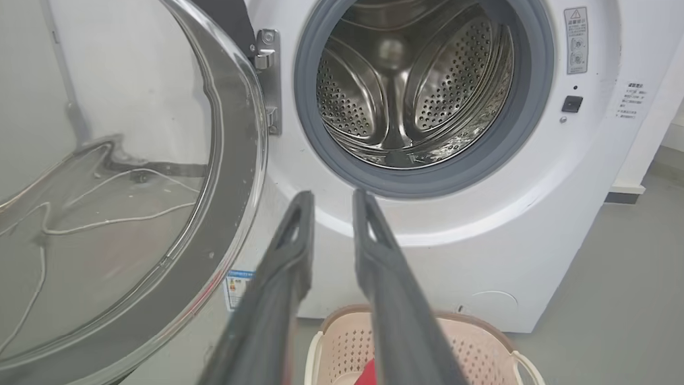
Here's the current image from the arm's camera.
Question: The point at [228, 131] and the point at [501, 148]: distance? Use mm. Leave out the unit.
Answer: 382

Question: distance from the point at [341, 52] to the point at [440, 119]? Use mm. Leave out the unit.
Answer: 307

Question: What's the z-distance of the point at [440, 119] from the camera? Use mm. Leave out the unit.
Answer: 860

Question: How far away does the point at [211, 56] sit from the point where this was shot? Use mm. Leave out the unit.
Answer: 267

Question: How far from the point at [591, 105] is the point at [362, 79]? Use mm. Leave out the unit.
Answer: 491

